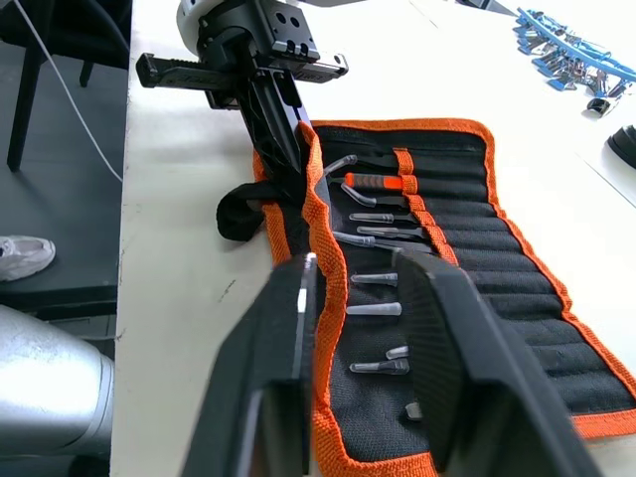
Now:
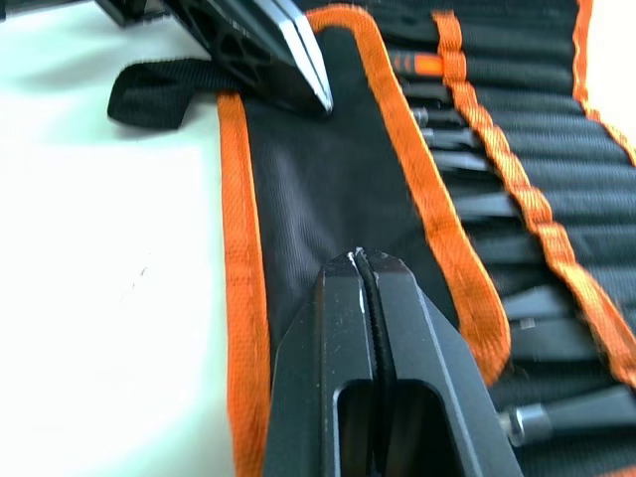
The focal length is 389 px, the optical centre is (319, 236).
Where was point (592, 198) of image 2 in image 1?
[504, 294]
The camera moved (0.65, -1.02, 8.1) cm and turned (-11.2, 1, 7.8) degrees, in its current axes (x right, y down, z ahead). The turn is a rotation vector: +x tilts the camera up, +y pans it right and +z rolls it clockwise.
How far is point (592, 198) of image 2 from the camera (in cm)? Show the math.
Same point in image 1: (504, 294)
Lens distortion: small
With the camera's turn undone = (504, 294) rotated by (11.2, -1, -7.8) degrees = (496, 193)
Parallax in x = 496 - 592 = -96 px
Pixels from centre = 496 - 319 = 177 px
Depth = (focal length * move right - pixels from centre * move ahead) / parallax = (389 * 0.65 - 177 * 8.1) / (-96) = (252.85 - 1433.7) / (-96) = -1180.85 / (-96) = 12.3 cm
